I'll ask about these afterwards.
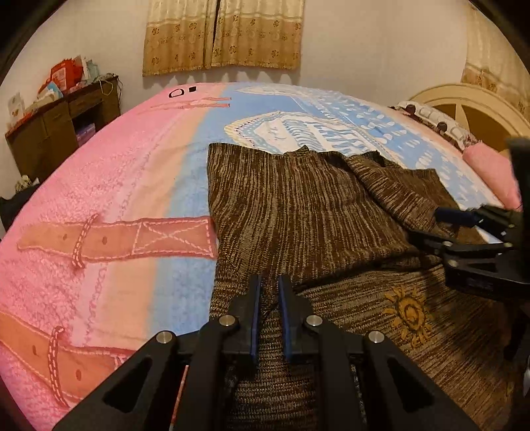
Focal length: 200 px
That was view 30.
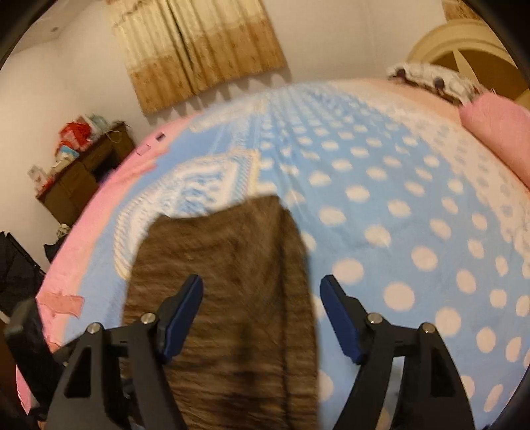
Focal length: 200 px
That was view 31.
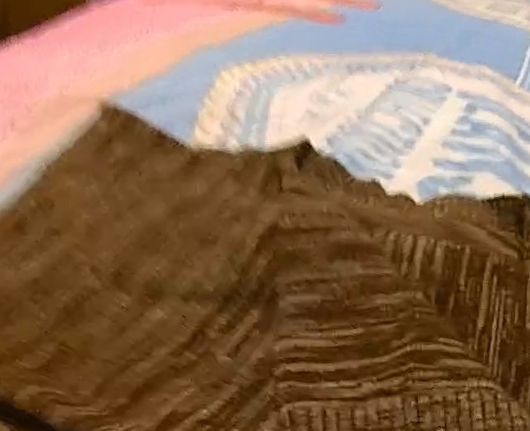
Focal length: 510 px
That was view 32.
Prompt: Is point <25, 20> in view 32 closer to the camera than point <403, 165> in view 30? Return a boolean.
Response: False

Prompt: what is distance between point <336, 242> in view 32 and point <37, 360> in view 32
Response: Approximately 11.7 cm.

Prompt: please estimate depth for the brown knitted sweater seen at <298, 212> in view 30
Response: Approximately 17.3 cm.

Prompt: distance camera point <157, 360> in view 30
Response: Approximately 4.9 cm.

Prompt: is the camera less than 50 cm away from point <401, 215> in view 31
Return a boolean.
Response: True

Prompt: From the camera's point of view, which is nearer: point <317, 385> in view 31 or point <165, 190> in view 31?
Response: Point <317, 385> in view 31.

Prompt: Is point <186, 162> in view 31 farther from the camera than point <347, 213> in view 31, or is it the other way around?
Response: Point <186, 162> in view 31.

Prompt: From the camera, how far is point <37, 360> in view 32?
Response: Approximately 16.0 cm.

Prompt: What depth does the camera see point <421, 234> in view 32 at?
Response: Approximately 19.3 cm.

